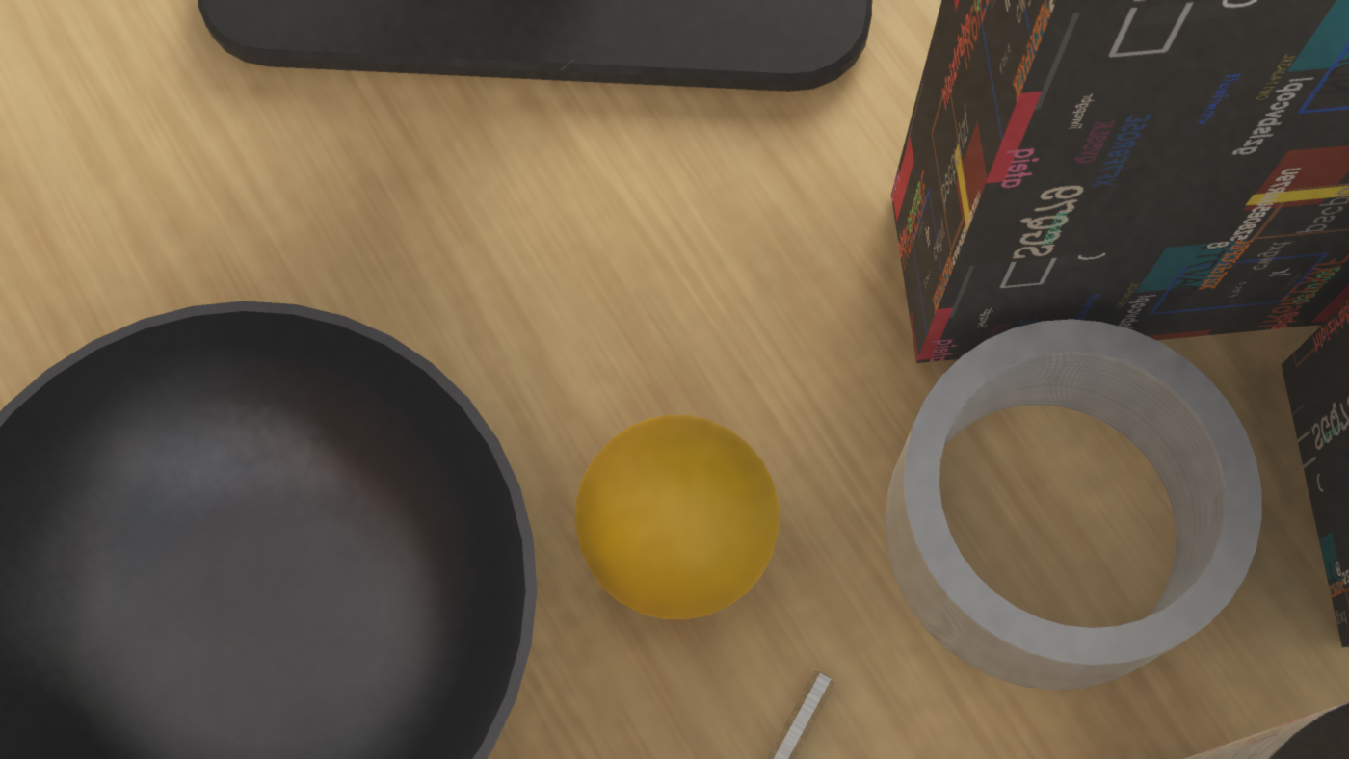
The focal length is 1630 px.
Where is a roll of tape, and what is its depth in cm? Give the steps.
Position in the image: (1148, 416)
Opposite edges: (904, 596), (1230, 405)
Apparent size = sqrt((1230 - 904)^2 + (596 - 405)^2) = 378 px
Actual size: about 10.3 cm
Depth = focal length * actual size / apparent size = 1630 * 10.3 / 378 = 44.4 cm
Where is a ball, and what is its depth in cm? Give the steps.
Position in the image: (676, 517)
Opposite edges: (575, 517), (778, 517)
Apparent size = 778 - 575 = 203 px
Actual size: about 5.5 cm
Depth = focal length * actual size / apparent size = 1630 * 5.5 / 203 = 44.2 cm
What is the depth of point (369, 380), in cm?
46.4
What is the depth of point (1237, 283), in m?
0.457
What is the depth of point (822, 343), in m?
0.500
